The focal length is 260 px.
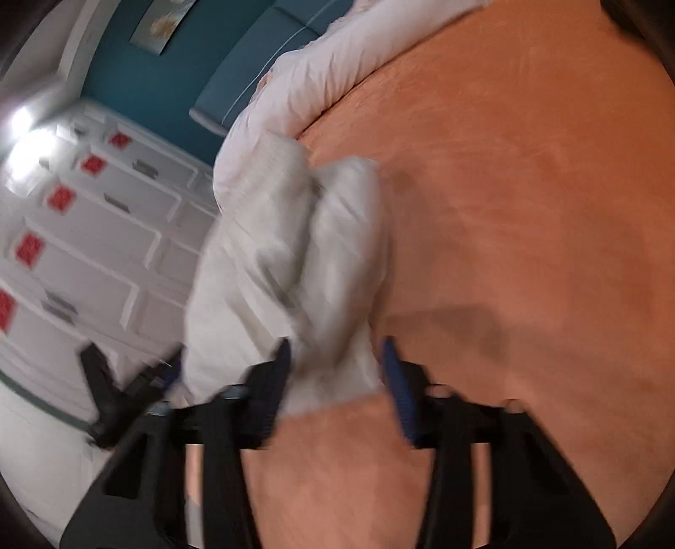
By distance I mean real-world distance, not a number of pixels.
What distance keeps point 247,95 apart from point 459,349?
1807 mm

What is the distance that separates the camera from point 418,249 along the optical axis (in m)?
0.215

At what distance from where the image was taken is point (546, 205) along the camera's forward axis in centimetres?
13.4

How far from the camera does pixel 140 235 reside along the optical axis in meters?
1.238

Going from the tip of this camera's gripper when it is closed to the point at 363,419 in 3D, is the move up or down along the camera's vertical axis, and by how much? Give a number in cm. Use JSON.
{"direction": "down", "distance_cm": 7.9}

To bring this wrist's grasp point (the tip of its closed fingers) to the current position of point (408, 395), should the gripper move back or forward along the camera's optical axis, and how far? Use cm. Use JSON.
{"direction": "back", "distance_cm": 5.4}

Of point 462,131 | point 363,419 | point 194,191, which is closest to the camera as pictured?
point 363,419

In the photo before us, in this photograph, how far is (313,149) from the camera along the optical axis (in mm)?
564

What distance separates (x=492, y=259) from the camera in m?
0.158

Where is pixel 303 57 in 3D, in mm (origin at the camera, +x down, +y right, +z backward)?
(-655, -104, -575)

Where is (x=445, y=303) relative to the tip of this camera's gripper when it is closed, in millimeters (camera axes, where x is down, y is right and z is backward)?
(-15, 76, -46)

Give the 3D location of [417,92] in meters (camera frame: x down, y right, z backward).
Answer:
(-0.288, 0.126, -0.323)

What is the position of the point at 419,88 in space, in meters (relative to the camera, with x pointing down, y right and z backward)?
(-0.299, 0.131, -0.325)

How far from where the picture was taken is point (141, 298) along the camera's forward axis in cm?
111.8

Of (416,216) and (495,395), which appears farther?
(416,216)

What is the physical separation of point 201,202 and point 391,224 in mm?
1891

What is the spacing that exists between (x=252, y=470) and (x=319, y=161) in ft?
1.760

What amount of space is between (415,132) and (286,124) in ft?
1.984

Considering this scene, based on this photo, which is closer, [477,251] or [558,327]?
[558,327]

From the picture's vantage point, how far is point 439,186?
223 millimetres

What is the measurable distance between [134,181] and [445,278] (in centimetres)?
196.2

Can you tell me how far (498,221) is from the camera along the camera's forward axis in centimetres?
16.4

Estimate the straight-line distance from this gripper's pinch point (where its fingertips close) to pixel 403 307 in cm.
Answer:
9.1

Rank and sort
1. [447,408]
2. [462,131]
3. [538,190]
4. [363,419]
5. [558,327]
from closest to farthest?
[447,408], [558,327], [538,190], [363,419], [462,131]

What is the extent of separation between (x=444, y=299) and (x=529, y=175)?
122 mm

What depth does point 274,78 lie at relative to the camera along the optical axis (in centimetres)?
65.8

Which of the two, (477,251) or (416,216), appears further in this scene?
(416,216)
